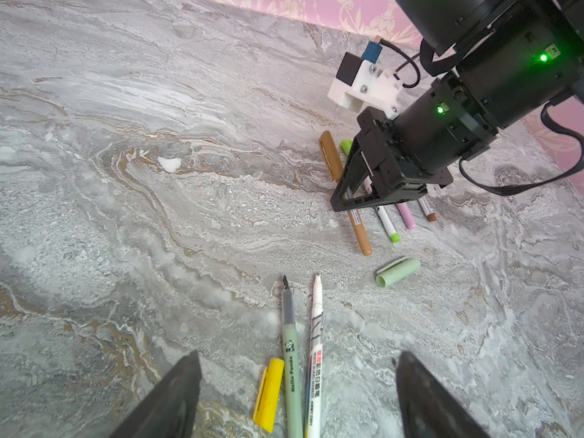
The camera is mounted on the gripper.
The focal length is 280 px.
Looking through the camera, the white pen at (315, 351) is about 23 centimetres away.
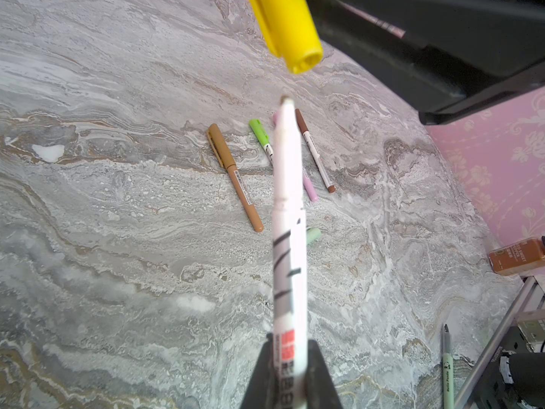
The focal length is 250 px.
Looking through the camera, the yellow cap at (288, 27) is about 7 centimetres away.
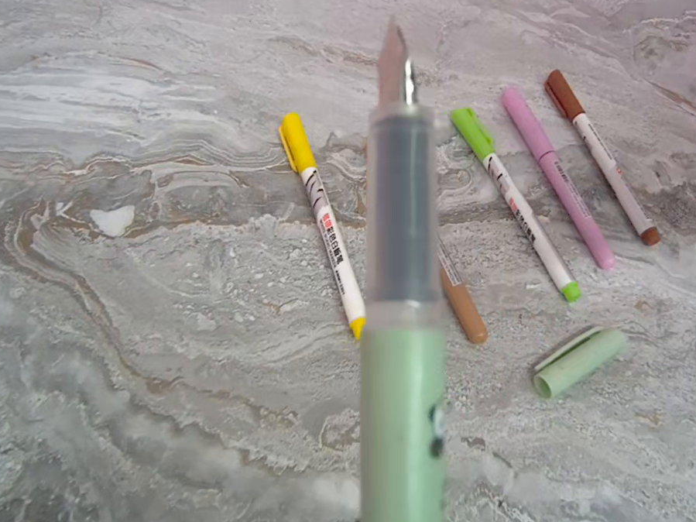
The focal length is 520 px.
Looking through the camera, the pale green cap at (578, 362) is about 26 centimetres away.
